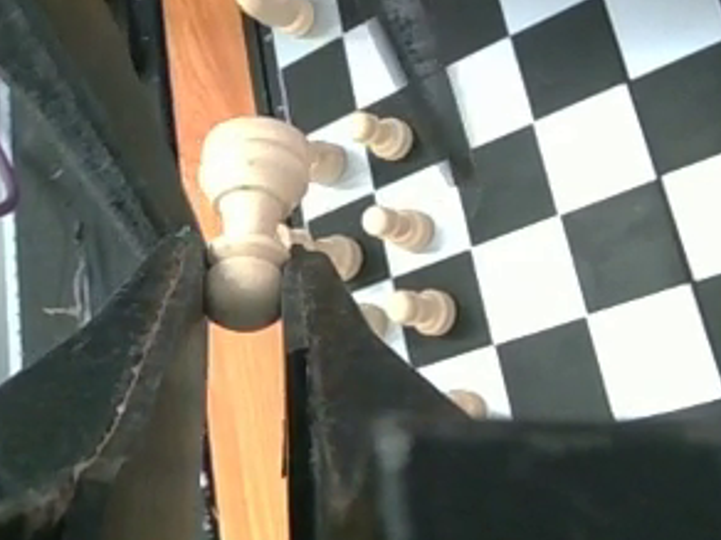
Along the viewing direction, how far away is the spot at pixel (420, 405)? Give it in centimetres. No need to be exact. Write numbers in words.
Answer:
Nine centimetres
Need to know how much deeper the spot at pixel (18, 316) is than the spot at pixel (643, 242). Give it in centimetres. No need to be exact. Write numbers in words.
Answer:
Twenty-one centimetres
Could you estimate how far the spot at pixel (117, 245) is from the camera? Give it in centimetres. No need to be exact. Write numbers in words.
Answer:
Fifty-three centimetres
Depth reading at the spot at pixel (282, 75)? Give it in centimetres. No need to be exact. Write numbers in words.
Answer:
Forty-five centimetres
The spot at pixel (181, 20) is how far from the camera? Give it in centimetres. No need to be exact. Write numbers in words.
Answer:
Fifty-three centimetres
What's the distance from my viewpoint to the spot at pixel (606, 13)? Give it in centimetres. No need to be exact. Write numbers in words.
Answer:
Thirty-seven centimetres
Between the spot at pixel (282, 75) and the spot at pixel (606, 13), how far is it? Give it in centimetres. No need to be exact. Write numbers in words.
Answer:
Fifteen centimetres
